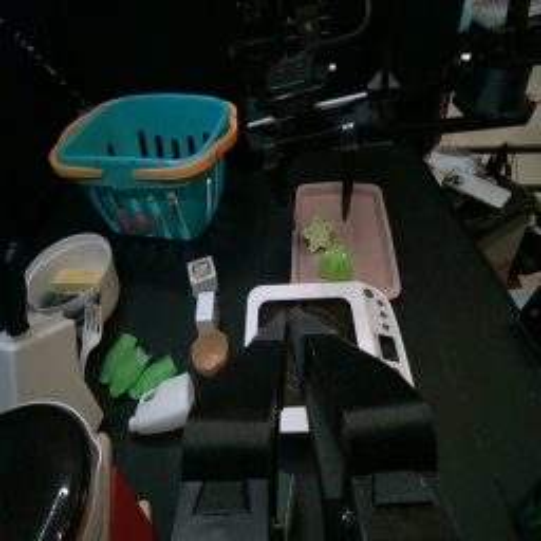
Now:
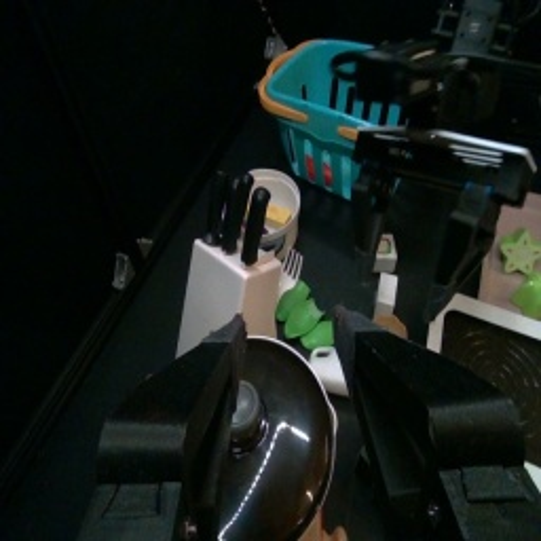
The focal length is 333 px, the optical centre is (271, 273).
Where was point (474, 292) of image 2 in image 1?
[287, 279]
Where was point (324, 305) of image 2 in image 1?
[153, 348]
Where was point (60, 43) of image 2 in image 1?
out of view
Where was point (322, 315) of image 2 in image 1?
[149, 359]
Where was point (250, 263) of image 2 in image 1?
[18, 333]
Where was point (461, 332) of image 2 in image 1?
[274, 318]
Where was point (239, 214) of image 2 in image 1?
out of view
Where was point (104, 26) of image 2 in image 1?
out of view
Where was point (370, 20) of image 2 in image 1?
[171, 72]
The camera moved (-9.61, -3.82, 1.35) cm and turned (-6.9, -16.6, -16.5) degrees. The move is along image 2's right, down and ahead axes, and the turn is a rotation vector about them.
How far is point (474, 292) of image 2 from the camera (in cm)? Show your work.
In image 1: (287, 279)
Lens distortion: small
Without the rotation = (287, 279) rotated by (6.9, 16.6, 16.5) degrees = (390, 257)
Parallax in x = 390 - 474 = -84 px
Pixels from centre = 390 - 271 = 119 px
Depth = (focal length · move right - pixels from centre · move ahead) / parallax = (333 · (-9.61) - 119 · 1.35) / (-84) = (-3200.13 - 160.65) / (-84) = -3360.78 / (-84) = 40.0 cm
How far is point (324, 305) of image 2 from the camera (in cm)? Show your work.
In image 1: (153, 348)
Lens distortion: small, but non-square pixels can throw off triangulation
Depth ≈ 41.5 cm
